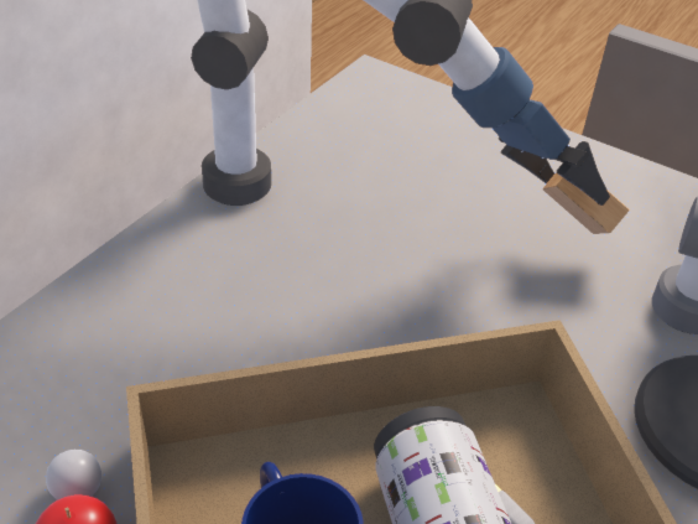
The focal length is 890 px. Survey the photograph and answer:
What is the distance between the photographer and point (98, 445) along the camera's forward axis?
76.0 centimetres

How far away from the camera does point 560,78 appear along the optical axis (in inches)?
106.30

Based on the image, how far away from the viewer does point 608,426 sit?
2.325 feet

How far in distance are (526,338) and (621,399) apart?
121mm

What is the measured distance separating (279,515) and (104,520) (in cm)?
12.9

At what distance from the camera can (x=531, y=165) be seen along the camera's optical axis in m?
0.934

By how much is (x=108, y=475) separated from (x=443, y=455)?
28.4 cm

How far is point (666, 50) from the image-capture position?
80.69 inches

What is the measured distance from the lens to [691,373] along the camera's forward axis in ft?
2.715

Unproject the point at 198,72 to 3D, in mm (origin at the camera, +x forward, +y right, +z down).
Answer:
(906, -153, -193)

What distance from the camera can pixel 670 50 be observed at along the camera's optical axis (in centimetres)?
204.8

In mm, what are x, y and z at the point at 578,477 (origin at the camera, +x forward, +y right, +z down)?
(754, 196, 184)

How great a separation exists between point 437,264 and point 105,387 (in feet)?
1.198

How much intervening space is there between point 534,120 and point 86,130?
19.89 inches

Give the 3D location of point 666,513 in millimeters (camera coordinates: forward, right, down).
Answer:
(648, 234, 185)

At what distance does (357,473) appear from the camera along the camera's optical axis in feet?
2.450

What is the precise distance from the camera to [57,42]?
0.918 metres
